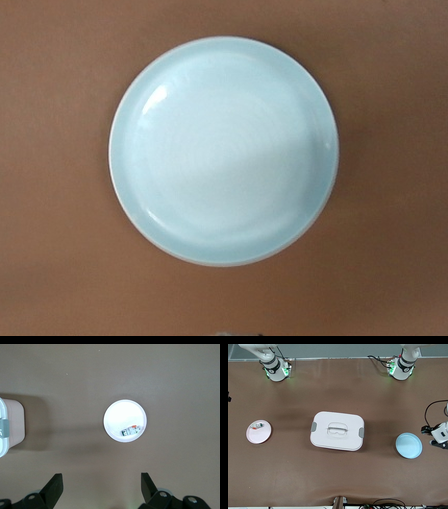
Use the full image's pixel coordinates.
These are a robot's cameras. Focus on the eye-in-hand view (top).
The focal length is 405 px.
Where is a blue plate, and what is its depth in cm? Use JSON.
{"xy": [224, 149], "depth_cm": 33.8}
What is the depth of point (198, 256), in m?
0.36
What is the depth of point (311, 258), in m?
0.38
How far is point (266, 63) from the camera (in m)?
0.31
